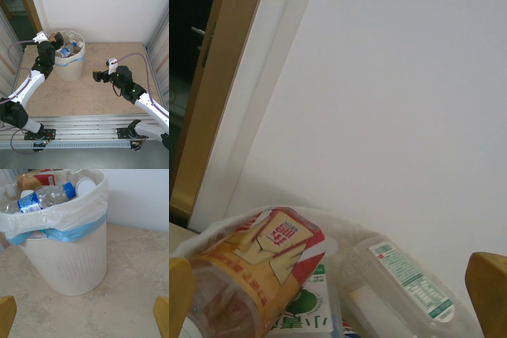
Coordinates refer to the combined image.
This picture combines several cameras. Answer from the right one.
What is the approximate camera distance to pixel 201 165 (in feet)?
1.60

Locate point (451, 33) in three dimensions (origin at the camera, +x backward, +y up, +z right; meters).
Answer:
(-0.383, 0.187, 0.157)

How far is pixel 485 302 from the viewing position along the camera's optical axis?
0.278 ft

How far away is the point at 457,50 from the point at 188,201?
536mm

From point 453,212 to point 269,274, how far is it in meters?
0.42

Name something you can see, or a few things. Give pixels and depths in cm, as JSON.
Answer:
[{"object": "orange label", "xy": [268, 250], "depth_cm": 16.7}]

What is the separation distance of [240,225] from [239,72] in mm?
305

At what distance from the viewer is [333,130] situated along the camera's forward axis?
45.0 cm

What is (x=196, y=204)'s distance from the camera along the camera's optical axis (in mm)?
532

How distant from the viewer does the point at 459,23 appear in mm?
377

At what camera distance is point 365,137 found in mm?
452

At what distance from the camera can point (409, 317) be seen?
0.21m

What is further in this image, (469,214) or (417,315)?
(469,214)

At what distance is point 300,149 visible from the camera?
0.47 meters

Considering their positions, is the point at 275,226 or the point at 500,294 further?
the point at 275,226

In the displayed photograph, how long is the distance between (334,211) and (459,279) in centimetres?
29.2

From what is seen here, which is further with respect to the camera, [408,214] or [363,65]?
[408,214]

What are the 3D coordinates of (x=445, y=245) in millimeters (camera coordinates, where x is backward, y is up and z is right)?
(-532, -147, 204)
